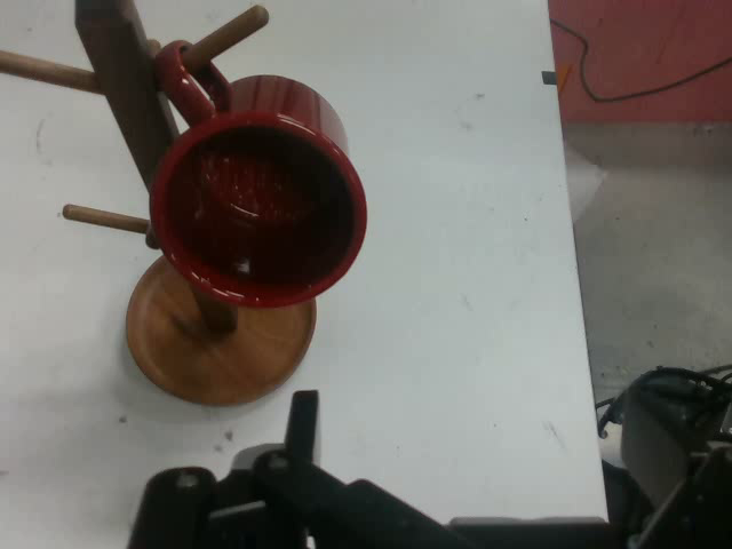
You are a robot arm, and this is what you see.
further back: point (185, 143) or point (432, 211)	point (432, 211)
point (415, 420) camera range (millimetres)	523
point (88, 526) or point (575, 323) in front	point (88, 526)
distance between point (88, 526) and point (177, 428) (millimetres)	86
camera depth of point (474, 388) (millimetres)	537
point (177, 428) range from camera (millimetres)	517
